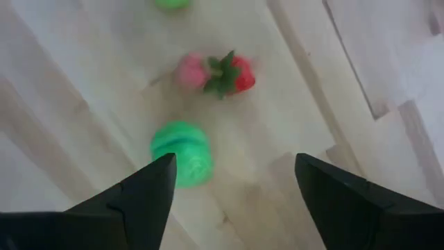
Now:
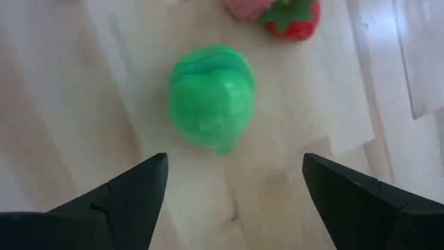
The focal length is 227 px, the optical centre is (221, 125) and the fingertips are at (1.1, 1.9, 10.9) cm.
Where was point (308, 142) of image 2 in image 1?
[272, 159]
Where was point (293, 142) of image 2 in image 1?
[260, 162]
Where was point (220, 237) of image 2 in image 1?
[218, 233]
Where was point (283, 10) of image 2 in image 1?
[221, 79]
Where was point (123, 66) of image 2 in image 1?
[124, 138]
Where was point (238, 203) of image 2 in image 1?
[225, 210]
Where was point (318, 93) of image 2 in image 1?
[273, 121]
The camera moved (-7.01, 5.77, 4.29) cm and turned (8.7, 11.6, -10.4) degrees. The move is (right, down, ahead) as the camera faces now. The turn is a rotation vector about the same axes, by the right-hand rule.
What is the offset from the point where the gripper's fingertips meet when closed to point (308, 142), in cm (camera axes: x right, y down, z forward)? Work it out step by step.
Same point in image 1: (272, 159)
Lens distortion: small
Corrected for the turn = (272, 159) rotated by (-8.7, -11.6, 10.4) degrees = (216, 199)
Parallax in x = 216 - 308 = -92 px
Pixels from centre = 216 - 221 = -5 px
Depth = (focal length · move right - pixels from centre · move ahead) / parallax = (227 · (-7.01) - (-5) · 4.29) / (-92) = (-1591.27 - (-21.45)) / (-92) = -1569.82 / (-92) = 17.1 cm
Right of the camera = (x - centre x) · depth / focal length = (308 - 221) · 17.1 / 227 = 6.6 cm
Down from the camera = (y - centre y) · depth / focal length = (142 - 125) · 17.1 / 227 = 1.3 cm
Offset = (right, down, depth) - fingertips = (6.6, 1.3, 17.1) - (1.1, 1.9, 10.9) = (5.5, -0.6, 6.2) cm
Would the fingertips close on that exact spot? no
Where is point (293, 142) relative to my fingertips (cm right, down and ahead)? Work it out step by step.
Same point in image 1: (260, 162)
Lens distortion: small
Corrected for the turn = (260, 162) rotated by (-8.7, -11.6, 10.4) degrees = (204, 200)
Parallax in x = 204 - 293 = -89 px
Pixels from centre = 204 - 221 = -17 px
Depth = (focal length · move right - pixels from centre · move ahead) / parallax = (227 · (-7.01) - (-17) · 4.29) / (-89) = (-1591.27 - (-72.93)) / (-89) = -1518.34 / (-89) = 17.1 cm
Right of the camera = (x - centre x) · depth / focal length = (293 - 221) · 17.1 / 227 = 5.4 cm
Down from the camera = (y - centre y) · depth / focal length = (142 - 125) · 17.1 / 227 = 1.3 cm
Offset = (right, down, depth) - fingertips = (5.4, 1.3, 17.1) - (1.1, 1.9, 10.9) = (4.3, -0.6, 6.2) cm
Would the fingertips close on that exact spot? no
